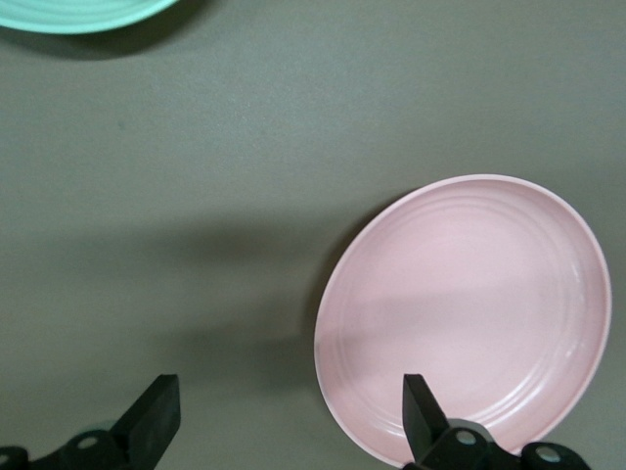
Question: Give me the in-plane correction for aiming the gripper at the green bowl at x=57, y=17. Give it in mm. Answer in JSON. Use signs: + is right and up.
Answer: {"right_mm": -112, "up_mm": 165}

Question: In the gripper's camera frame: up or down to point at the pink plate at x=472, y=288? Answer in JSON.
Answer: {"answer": "up"}

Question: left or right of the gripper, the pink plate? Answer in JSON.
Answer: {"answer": "right"}

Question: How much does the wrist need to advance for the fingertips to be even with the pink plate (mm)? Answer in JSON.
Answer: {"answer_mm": 92}

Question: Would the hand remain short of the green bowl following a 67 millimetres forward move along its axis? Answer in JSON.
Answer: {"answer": false}

